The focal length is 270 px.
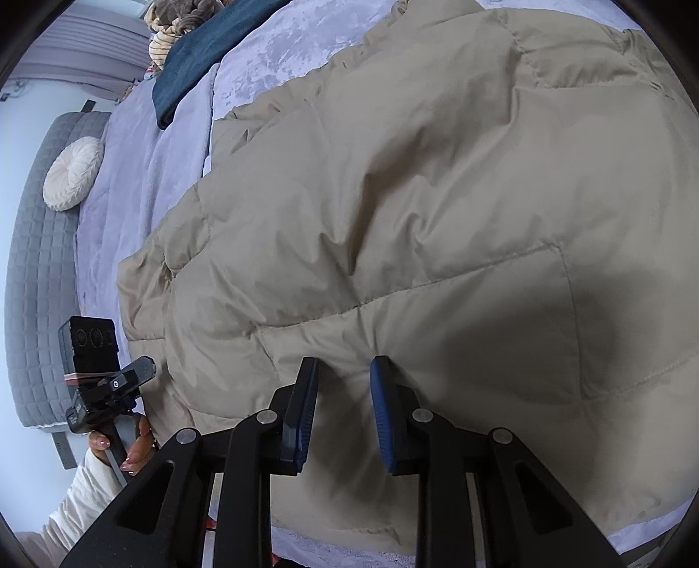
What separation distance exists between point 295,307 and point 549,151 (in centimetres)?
13.2

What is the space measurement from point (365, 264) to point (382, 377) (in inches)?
1.80

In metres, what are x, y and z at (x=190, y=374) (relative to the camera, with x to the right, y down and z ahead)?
(-0.103, 0.053, 0.157)

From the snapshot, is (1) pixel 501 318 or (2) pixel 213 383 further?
(2) pixel 213 383

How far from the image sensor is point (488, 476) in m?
0.056

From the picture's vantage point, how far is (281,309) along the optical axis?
0.419 ft

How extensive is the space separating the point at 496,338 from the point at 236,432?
95 millimetres

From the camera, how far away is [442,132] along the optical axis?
8.7cm

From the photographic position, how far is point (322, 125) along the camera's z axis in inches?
4.40

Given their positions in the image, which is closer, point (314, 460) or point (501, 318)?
point (501, 318)

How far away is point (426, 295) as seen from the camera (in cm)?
10.1

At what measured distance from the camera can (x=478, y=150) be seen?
86 millimetres

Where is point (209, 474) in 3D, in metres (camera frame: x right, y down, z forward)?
(-0.041, 0.055, 0.063)

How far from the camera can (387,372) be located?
99 mm

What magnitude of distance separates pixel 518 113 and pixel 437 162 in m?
0.048

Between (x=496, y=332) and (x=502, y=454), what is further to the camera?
(x=496, y=332)

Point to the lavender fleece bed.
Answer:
(184, 144)

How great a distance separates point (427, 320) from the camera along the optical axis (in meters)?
0.100

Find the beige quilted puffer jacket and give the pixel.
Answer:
(393, 197)
